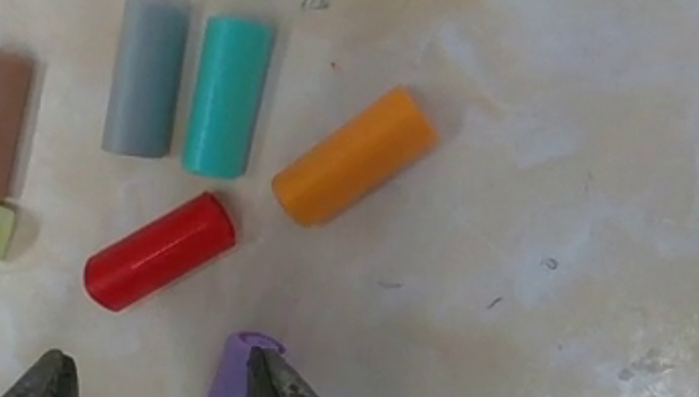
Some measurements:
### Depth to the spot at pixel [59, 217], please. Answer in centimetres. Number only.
17.9

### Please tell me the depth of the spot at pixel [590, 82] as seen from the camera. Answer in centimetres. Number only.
16.8

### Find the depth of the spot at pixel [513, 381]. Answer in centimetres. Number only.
17.2

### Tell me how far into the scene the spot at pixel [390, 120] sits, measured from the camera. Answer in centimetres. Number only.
16.4

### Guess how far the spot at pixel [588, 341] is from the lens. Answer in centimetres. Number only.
17.0

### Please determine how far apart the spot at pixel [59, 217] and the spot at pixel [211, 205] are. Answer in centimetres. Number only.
3.6

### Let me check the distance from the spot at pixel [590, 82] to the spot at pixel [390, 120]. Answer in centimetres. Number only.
3.6

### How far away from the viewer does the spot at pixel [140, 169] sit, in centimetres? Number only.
17.7

